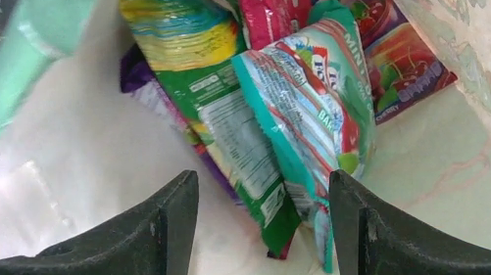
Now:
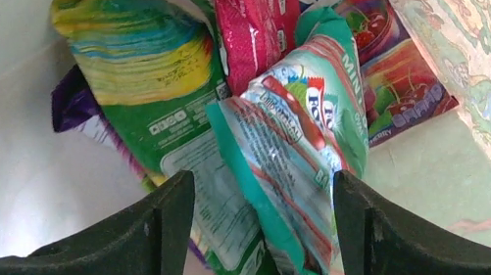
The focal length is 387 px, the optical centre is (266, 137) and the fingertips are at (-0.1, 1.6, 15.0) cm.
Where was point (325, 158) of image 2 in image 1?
[325, 102]
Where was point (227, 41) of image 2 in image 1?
[248, 21]
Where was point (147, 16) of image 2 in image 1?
[187, 5]
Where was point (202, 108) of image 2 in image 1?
[230, 73]
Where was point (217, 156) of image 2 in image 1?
[242, 111]
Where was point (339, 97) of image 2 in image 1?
[342, 66]
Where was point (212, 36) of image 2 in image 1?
[237, 21]
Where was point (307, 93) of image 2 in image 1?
[312, 58]
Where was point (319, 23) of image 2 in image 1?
[326, 12]
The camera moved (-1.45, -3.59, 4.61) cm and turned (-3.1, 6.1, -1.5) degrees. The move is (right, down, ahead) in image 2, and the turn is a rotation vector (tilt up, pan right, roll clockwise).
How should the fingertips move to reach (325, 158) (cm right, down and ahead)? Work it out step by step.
Match in image 1: (325, 102)
Lens distortion: small
Corrected for the turn = (325, 102) rotated by (3.1, -6.1, 1.5) degrees = (285, 82)
Parallax in y = 82 − 158 = -76 px
Pixels from centre = 82 − 137 = -55 px
Depth = (focal length × move down − pixels from centre × move ahead) / parallax = (387 × (-3.59) − (-55) × 4.61) / (-76) = (-1389.33 − (-253.55)) / (-76) = -1135.78 / (-76) = 14.9 cm
Right of the camera = (x − centre x) × depth / focal length = (325 − 266) × 14.9 / 387 = 2.3 cm
Down from the camera = (y − centre y) × depth / focal length = (158 − 137) × 14.9 / 387 = 0.8 cm
From the fingertips = (right, down, depth) − fingertips = (2.3, 0.8, 14.9) − (-0.1, 1.6, 15.0) = (2.4, -0.8, -0.1) cm
Would closing now pinch that exact spot? maybe
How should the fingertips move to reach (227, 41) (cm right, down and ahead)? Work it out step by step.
Match in image 1: (248, 21)
Lens distortion: small
Corrected for the turn = (248, 21) rotated by (3.1, -6.1, 1.5) degrees = (209, -5)
Parallax in y = -5 − 41 = -46 px
Pixels from centre = -5 − 137 = -142 px
Depth = (focal length × move down − pixels from centre × move ahead) / parallax = (387 × (-3.59) − (-142) × 4.61) / (-46) = (-1389.33 − (-654.62)) / (-46) = -734.71 / (-46) = 16.0 cm
Right of the camera = (x − centre x) × depth / focal length = (227 − 266) × 16.0 / 387 = -1.6 cm
Down from the camera = (y − centre y) × depth / focal length = (41 − 137) × 16.0 / 387 = -4.0 cm
From the fingertips = (right, down, depth) − fingertips = (-1.6, -4.0, 16.0) − (-0.1, 1.6, 15.0) = (-1.5, -5.6, 1.0) cm
Would closing now pinch that exact spot? no
